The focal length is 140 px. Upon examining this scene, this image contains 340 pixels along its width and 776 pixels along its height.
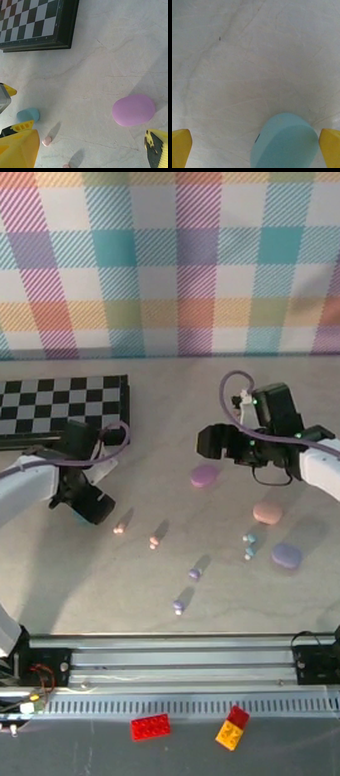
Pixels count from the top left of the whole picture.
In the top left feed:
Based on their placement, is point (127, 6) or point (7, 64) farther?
point (7, 64)

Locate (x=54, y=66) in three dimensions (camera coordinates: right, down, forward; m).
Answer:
(-0.072, -0.042, 0.341)

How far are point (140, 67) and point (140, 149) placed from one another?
0.404 feet

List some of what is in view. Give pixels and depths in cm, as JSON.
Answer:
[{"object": "closed purple case", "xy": [133, 109], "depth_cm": 18.6}, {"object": "blue case", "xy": [28, 114], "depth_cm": 33.4}, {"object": "pink earbud", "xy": [46, 140], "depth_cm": 30.7}]

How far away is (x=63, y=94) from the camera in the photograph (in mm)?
309

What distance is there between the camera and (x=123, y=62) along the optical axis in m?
0.231

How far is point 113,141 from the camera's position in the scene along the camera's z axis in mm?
224

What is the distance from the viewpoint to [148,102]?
176 millimetres

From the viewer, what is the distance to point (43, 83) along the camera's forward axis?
35.9cm

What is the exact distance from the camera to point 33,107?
37.3 centimetres

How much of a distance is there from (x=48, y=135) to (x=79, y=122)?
9.8 cm

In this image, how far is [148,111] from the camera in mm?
175

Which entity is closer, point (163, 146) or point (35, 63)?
point (163, 146)

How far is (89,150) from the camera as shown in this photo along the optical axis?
0.250m

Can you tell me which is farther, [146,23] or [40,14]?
[40,14]

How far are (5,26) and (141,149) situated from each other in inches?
19.91

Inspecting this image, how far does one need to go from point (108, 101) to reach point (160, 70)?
9.7 cm

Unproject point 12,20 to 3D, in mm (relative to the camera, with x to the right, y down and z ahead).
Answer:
(-215, -192, 423)
